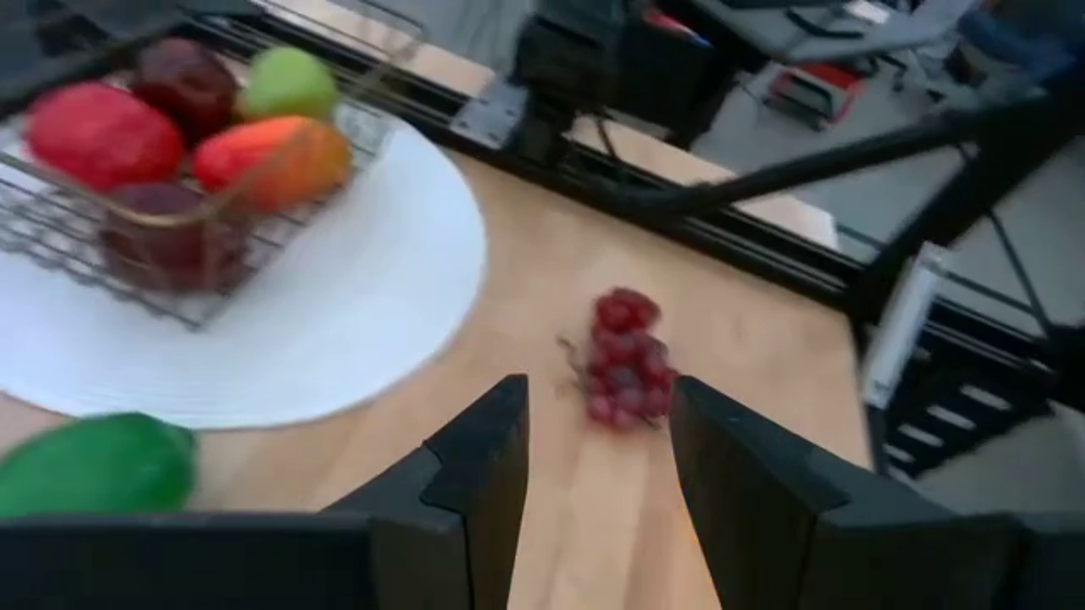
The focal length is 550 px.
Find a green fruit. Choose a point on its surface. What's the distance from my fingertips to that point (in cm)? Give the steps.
Where the fingertips would meet: pixel (597, 406), depth ≈ 11.0 cm
Green fruit: pixel (292, 82), depth ≈ 42.4 cm
Ahead = object depth − fingertip depth = 42.4 − 11.0 = 31.4 cm
Right of the fingertips ≈ -20.8 cm
Down from the fingertips ≈ -19.7 cm
Straight-line distance = √(ahead² + right² + down²) = √(31.4² + (-20.8)² + (-19.7)²) = 42.5 cm
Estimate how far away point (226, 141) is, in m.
0.373
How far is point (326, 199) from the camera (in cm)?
44.7
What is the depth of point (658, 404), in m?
0.380
